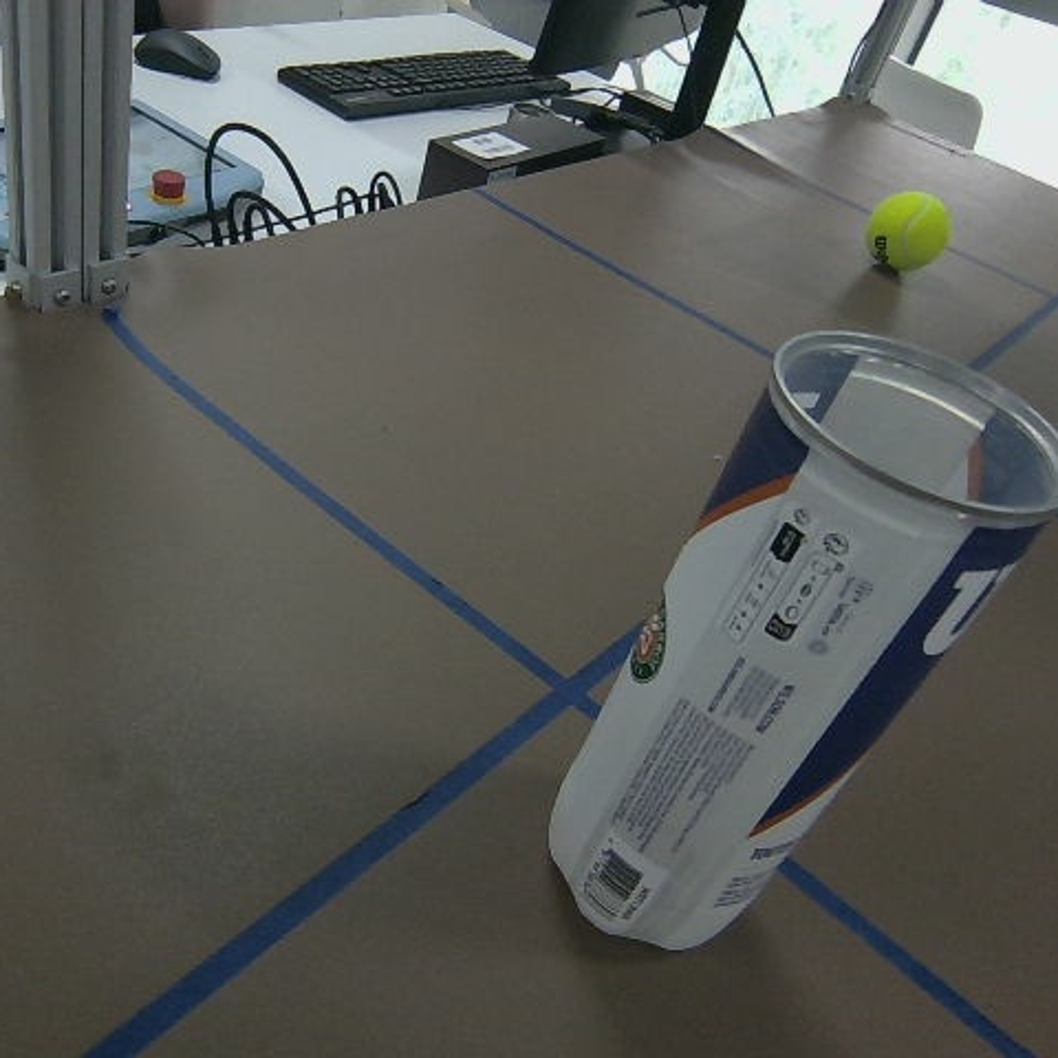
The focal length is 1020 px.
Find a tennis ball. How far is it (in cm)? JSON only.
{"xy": [911, 225], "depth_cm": 87.5}
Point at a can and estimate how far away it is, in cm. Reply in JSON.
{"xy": [891, 479], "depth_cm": 22.9}
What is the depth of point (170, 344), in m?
0.602
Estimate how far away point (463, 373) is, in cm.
64.2
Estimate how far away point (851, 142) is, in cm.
121.1
